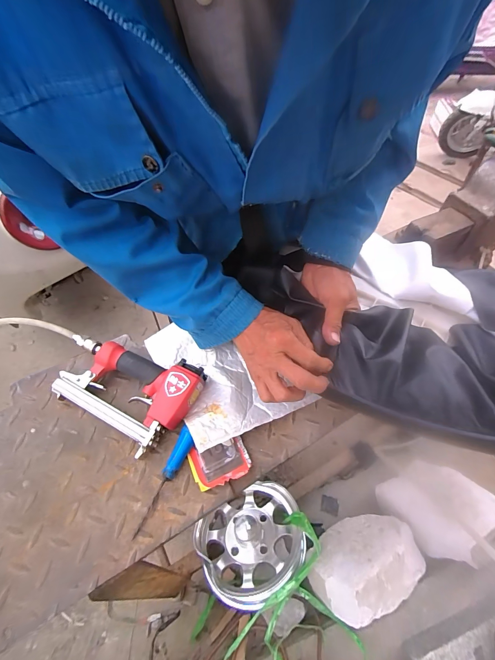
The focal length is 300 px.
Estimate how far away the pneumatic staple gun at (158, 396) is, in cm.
44.7
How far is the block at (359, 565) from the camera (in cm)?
69.4
